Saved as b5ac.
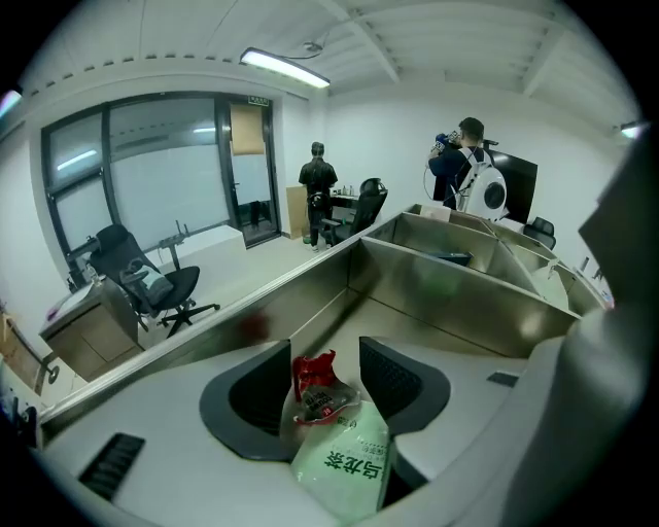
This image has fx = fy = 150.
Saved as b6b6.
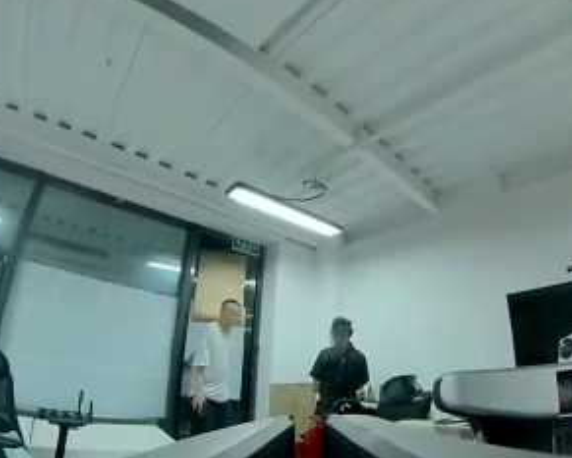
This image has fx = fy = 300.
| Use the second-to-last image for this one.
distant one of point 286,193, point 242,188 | Point 286,193 |
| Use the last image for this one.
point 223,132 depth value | 248 cm |
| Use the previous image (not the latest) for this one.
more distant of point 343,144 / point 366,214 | Point 343,144 |
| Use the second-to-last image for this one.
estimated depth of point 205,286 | 158 cm |
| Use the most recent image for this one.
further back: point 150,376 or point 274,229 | Point 274,229 |
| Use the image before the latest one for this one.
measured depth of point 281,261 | 245 cm |
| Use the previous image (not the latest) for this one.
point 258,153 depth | 231 cm |
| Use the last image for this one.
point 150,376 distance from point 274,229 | 222 cm |
